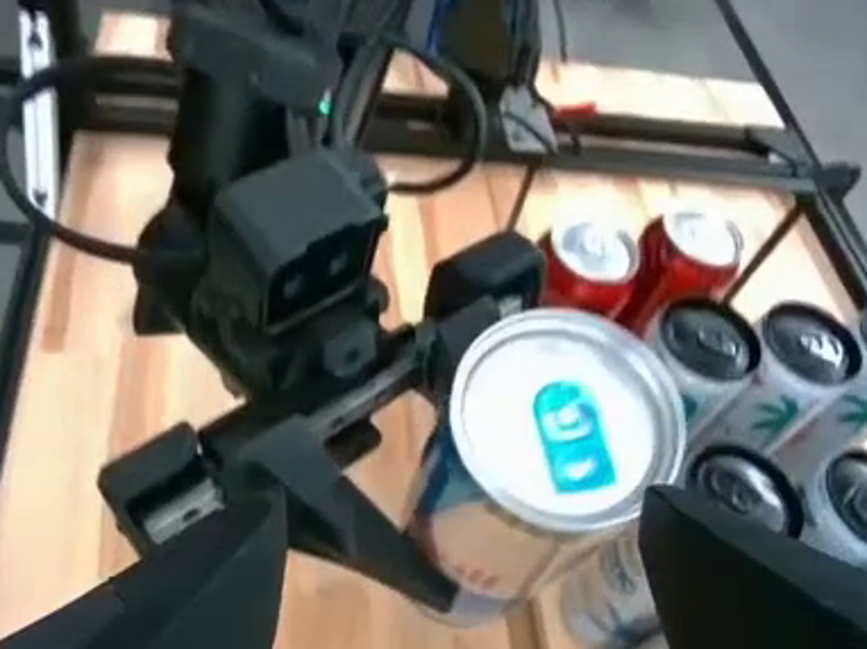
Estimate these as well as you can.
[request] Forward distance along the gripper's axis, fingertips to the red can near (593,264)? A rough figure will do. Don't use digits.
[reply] thirteen inches
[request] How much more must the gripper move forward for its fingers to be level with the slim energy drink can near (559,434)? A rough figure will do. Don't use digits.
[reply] three inches
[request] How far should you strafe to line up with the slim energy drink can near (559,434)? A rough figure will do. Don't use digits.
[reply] one inch right
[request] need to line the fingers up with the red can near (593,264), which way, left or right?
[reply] right
